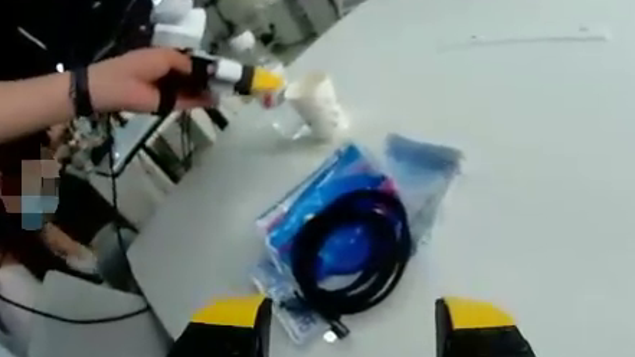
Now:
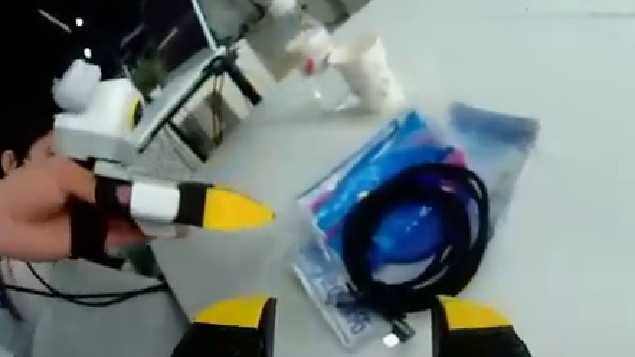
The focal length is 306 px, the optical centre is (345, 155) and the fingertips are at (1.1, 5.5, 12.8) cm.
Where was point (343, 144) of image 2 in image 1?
[296, 171]
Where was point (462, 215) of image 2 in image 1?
[391, 233]
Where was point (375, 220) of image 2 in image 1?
[319, 239]
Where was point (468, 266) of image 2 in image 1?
[392, 277]
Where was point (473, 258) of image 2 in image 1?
[396, 270]
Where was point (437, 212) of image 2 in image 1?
[369, 231]
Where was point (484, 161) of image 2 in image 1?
[412, 187]
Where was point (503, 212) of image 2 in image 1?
[426, 231]
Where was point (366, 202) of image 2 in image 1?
[312, 223]
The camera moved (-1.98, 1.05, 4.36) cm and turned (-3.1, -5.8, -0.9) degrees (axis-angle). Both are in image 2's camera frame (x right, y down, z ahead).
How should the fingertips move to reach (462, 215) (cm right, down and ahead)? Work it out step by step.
Same point in image 1: (391, 233)
Lens distortion: too large to triangulate
Estimated depth ~ 19.1 cm
Right of the camera ~ 7.9 cm
Down from the camera ~ 4.0 cm
From the fingertips = (right, down, depth) - fingertips = (7.9, 4.0, 19.1) - (1.1, 5.5, 12.8) = (6.8, -1.5, 6.3) cm
Between the fingers? no
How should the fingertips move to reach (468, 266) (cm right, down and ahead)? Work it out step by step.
Same point in image 1: (392, 277)
Lens distortion: too large to triangulate
Estimated depth ~ 16.4 cm
Right of the camera ~ 7.4 cm
Down from the camera ~ 6.7 cm
From the fingertips = (right, down, depth) - fingertips = (7.4, 6.7, 16.4) - (1.1, 5.5, 12.8) = (6.3, 1.2, 3.6) cm
Between the fingers? no
